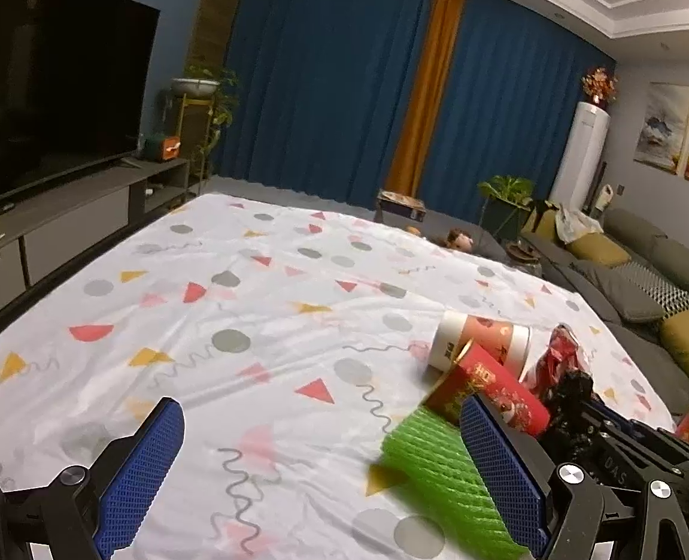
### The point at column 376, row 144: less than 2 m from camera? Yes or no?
no

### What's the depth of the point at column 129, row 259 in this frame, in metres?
0.358 m

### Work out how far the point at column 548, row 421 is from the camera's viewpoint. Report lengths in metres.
0.207 m

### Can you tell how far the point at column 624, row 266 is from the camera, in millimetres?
1891 mm

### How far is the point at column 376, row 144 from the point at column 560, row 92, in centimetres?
195.0 cm

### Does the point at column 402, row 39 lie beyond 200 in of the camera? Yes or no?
no

